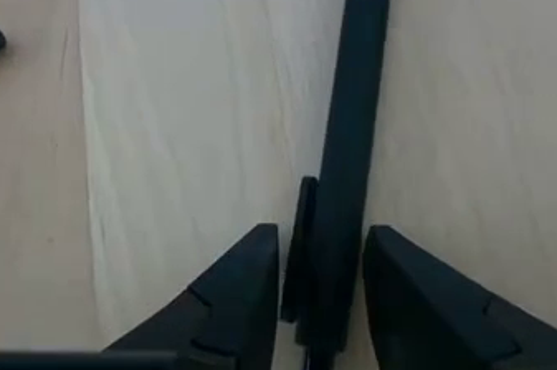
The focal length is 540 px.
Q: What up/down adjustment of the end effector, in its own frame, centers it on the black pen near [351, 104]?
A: Move the gripper 28 millimeters up.
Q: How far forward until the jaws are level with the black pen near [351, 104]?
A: That'd be 12 millimeters.
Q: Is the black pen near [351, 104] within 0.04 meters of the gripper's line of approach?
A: yes
